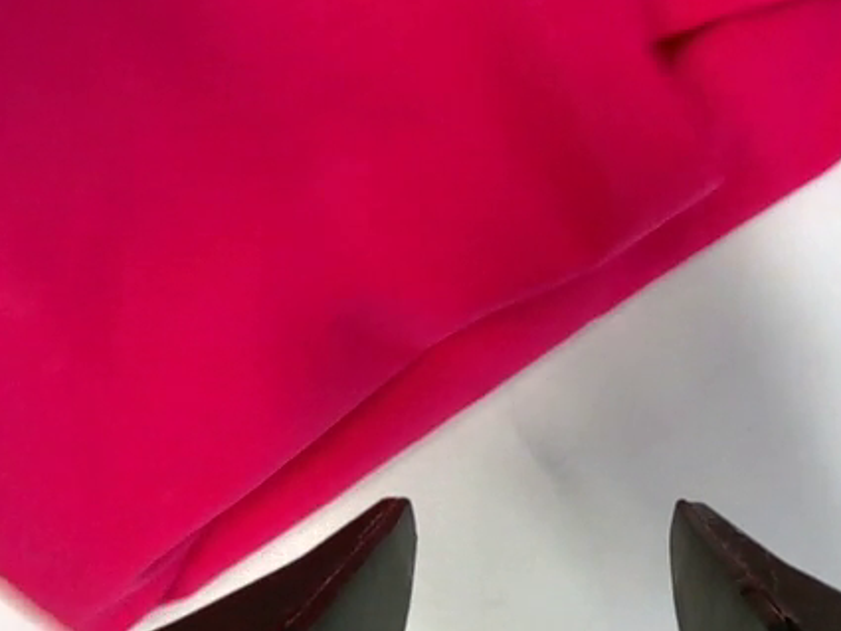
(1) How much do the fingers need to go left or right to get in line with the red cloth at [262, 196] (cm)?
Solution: Left by 6.0 cm
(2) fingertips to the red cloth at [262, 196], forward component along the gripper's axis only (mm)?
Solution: 62 mm
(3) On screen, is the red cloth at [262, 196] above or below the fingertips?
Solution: Above
